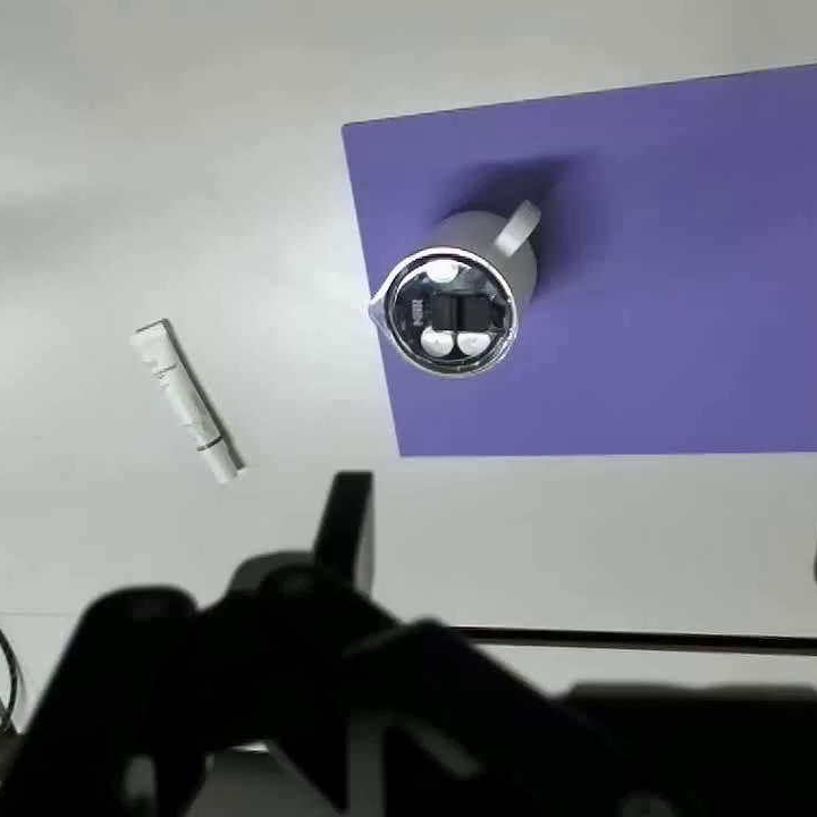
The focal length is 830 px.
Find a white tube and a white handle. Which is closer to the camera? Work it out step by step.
White tube: pixel (156, 344), depth ≈ 67.7 cm
White handle: pixel (524, 219), depth ≈ 50.3 cm
Comparison: 50.3 < 67.7
Answer: white handle
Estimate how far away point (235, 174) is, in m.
0.61
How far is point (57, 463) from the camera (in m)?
0.77
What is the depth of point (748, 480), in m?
0.63
